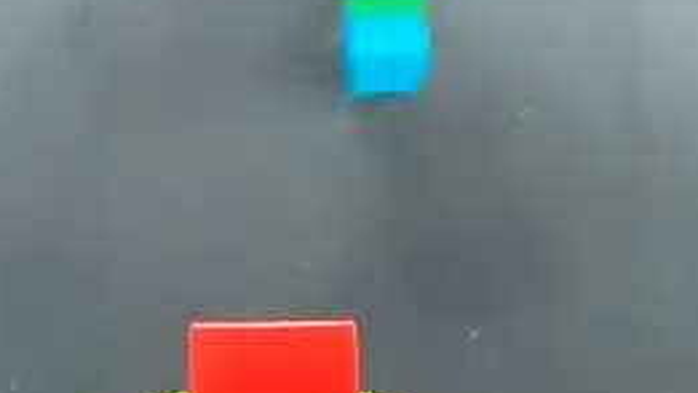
### Is the blue cube near (x=386, y=49) narrow enough relative to a 0.053 meters gripper opening? Reply YES or NO.
YES

### Looking through the camera, how would the red cube near (x=274, y=388) have to move, left/right, up/down and forward/back, to end up at the blue cube near (x=386, y=49)? Measure in m.
right: 0.044, up: 0.092 and forward: 0.113

